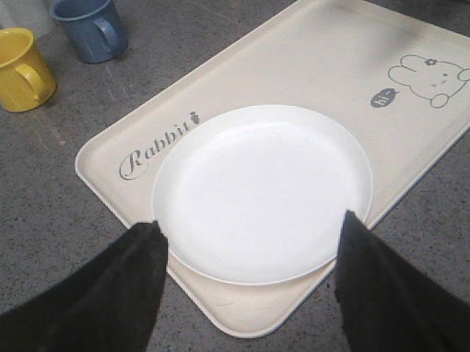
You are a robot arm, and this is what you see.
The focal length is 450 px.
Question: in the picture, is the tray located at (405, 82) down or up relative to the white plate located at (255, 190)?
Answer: up

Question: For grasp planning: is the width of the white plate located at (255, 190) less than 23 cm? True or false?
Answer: true

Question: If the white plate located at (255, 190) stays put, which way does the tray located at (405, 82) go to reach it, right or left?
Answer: left

